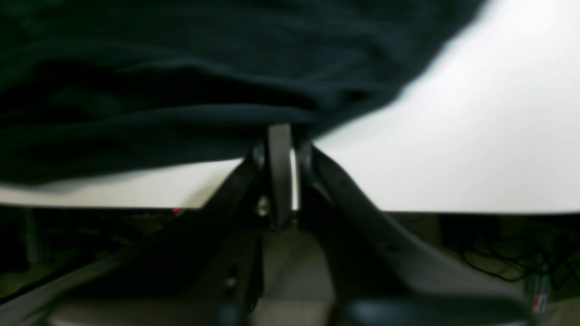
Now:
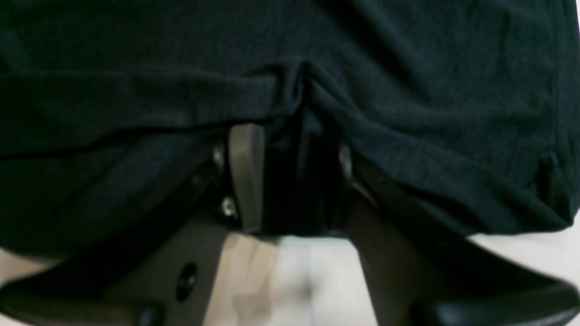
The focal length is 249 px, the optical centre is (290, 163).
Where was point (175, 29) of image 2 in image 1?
out of view
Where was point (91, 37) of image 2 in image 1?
out of view
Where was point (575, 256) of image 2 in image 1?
[508, 66]
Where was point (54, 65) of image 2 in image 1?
out of view
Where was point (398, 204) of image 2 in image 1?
on the gripper
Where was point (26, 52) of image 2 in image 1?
out of view
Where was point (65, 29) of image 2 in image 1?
out of view
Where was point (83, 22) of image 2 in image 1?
out of view
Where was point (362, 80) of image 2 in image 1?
out of view
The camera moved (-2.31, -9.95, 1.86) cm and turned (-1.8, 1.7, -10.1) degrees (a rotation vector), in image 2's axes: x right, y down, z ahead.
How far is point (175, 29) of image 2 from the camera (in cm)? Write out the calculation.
Same point in image 1: out of view, so can't triangulate
Estimated depth ≈ 13.0 cm
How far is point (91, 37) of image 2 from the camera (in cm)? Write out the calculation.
Same point in image 1: out of view, so can't triangulate
Estimated depth ≈ 13.0 cm
